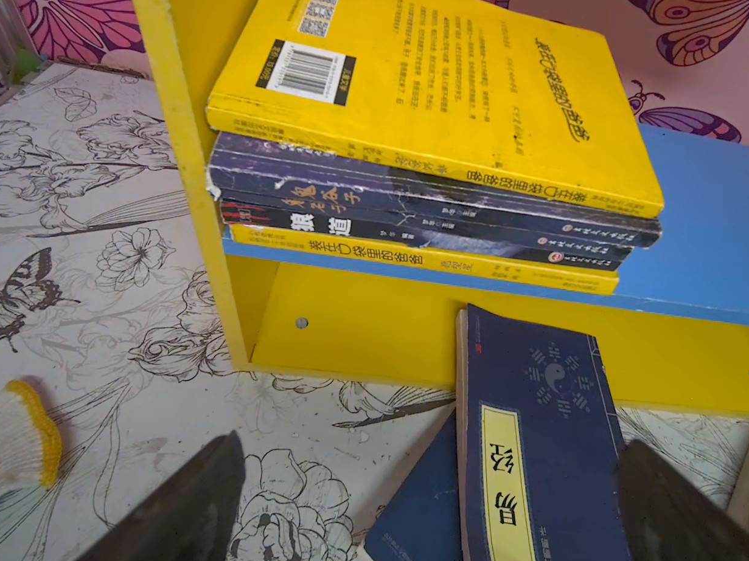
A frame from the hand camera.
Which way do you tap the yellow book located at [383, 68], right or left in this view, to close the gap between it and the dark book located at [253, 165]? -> Left
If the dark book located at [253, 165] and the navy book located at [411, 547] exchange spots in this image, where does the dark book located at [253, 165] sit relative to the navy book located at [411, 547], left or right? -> Right
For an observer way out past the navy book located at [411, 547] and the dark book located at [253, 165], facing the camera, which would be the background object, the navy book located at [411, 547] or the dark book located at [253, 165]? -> The dark book
